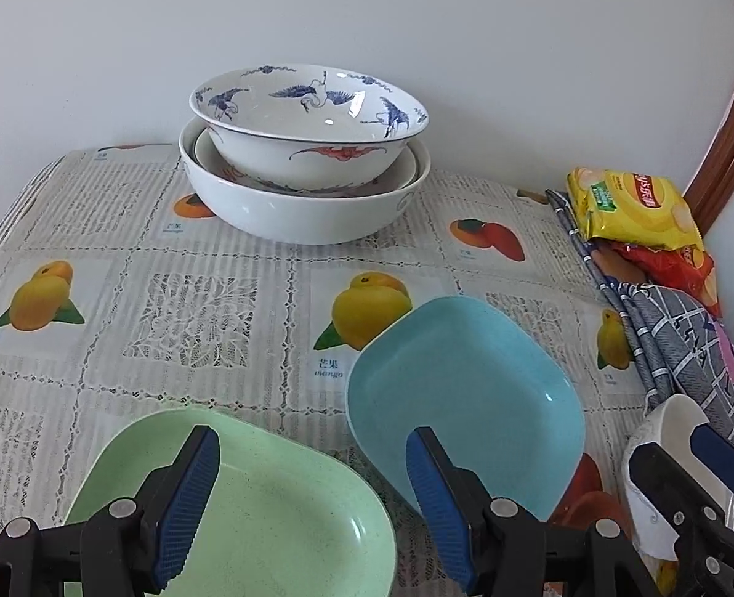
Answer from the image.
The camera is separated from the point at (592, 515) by 0.17m.
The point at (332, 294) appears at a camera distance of 0.25m.
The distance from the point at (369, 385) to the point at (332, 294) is 0.07m.
